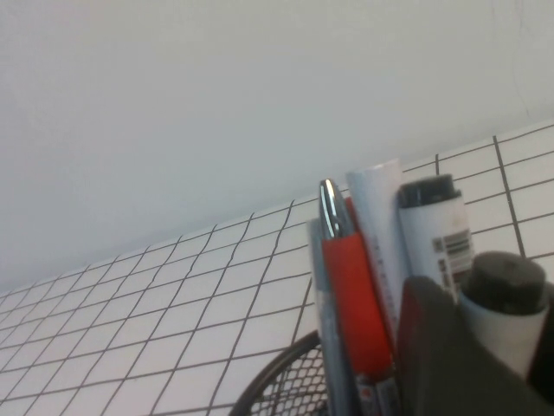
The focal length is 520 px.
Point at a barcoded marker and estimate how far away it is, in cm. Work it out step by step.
Location: (436, 233)
Endpoints: (405, 246), (469, 232)
Span in the image = √((469 - 405)² + (246 - 232)²) = 66 px
Physical span ≈ 1.5 cm
Distance = focal length · physical span / span in the image = 520 · 1.5 / 66 = 11.8 cm
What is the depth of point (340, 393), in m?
0.141
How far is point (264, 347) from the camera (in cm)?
37.7
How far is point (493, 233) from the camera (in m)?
0.363
